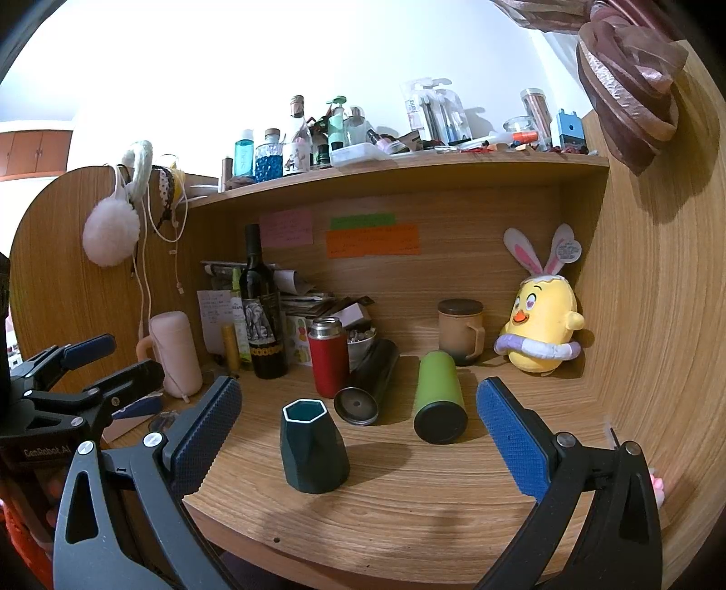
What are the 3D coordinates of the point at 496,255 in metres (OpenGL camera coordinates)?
(0.286, 0.094, -0.523)

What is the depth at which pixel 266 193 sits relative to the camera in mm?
437

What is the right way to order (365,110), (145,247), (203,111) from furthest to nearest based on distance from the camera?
(203,111)
(365,110)
(145,247)

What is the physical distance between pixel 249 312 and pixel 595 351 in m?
0.613

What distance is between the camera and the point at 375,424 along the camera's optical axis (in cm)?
36.5

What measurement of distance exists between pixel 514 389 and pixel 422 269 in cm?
30.6

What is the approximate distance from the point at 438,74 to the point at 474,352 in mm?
616

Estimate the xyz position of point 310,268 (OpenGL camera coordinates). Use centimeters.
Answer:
(-11.2, 7.7, -65.4)

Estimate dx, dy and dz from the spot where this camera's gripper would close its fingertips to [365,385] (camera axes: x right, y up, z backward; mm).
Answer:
(10, -79, -239)

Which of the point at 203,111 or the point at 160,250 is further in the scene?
the point at 203,111

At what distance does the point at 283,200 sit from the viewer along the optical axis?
530 mm

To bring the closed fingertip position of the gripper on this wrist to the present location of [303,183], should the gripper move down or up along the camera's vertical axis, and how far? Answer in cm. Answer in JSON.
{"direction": "up", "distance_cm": 21.3}

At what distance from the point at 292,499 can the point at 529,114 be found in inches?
28.20

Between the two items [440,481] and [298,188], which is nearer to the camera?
[440,481]

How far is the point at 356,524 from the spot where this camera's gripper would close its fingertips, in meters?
0.186

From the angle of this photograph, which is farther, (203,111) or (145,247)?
(203,111)

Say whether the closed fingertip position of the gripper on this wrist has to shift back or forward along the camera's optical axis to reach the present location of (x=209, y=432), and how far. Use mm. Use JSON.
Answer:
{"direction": "back", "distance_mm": 50}

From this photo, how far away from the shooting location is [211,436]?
80mm

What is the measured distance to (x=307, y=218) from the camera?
24.69 inches

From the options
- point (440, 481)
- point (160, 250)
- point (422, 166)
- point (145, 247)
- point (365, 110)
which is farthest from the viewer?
point (365, 110)

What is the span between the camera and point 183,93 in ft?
2.204

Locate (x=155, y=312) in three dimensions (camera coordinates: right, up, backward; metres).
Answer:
(-0.394, -0.024, -0.443)

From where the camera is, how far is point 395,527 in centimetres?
19.3

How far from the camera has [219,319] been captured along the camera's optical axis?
1.834 ft

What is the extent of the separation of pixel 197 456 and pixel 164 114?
1236 millimetres

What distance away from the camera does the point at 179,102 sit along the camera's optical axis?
68.3cm

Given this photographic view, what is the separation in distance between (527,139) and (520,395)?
398mm
